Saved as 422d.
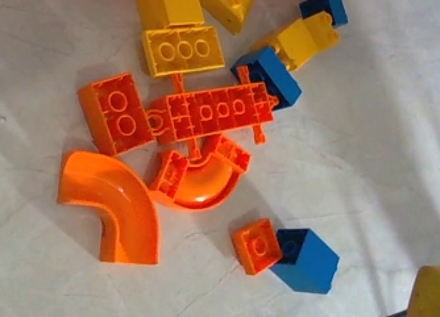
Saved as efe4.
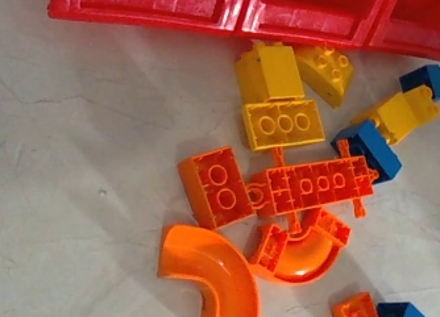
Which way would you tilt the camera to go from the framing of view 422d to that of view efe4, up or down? Up
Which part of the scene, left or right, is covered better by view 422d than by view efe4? Right
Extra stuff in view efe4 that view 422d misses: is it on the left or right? Left
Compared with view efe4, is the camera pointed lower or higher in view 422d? Lower
